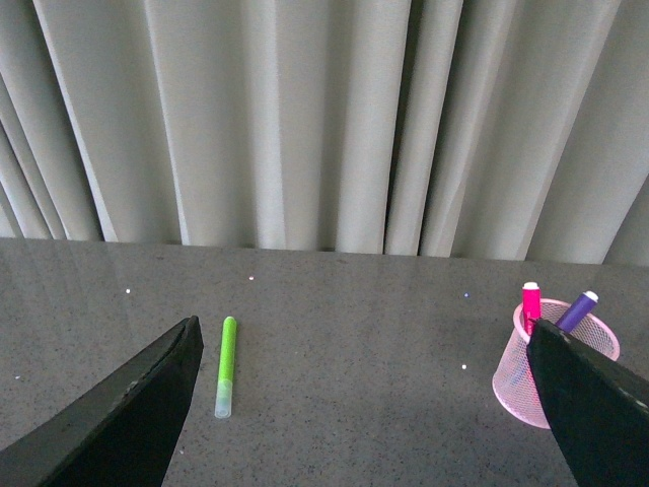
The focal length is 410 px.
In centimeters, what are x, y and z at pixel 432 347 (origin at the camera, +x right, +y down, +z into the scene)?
(13.2, 11.9, 49.2)

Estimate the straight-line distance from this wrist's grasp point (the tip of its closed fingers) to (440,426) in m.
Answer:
0.350

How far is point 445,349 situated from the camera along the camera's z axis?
490 millimetres

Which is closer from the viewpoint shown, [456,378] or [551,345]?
[551,345]

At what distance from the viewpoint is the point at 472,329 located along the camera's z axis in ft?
1.716

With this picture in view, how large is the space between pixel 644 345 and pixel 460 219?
0.291 meters

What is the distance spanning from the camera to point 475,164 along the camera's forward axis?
0.586 meters

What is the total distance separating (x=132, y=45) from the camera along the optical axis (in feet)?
1.735

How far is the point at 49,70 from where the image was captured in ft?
1.726

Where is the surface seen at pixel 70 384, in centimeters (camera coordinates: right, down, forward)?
(-26.5, 14.0, 41.8)

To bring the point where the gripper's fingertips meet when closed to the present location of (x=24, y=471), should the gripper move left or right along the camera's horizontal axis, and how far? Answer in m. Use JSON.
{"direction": "left", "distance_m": 0.050}

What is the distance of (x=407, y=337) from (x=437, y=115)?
11.61 inches

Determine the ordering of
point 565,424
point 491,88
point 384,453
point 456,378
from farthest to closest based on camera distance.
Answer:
point 491,88 → point 456,378 → point 384,453 → point 565,424

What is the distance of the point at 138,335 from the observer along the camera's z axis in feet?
1.586

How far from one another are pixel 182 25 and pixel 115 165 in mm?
227

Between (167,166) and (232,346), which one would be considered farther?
(167,166)

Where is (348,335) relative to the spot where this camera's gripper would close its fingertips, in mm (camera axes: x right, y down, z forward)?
(21, 85, 400)

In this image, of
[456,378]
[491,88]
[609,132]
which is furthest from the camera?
[609,132]

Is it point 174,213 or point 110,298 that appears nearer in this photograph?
point 110,298

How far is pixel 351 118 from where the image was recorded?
0.560 m

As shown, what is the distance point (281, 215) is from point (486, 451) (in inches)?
16.25

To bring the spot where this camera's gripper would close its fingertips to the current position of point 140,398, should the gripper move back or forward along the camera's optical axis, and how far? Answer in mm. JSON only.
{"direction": "back", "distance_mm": 30}

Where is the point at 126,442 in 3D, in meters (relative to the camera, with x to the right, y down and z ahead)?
(-0.034, 0.033, 0.069)

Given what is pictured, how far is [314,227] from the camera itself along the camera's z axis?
0.664 meters

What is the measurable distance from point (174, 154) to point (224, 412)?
35.6cm

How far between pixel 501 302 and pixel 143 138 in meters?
0.577

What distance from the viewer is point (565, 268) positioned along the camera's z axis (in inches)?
26.09
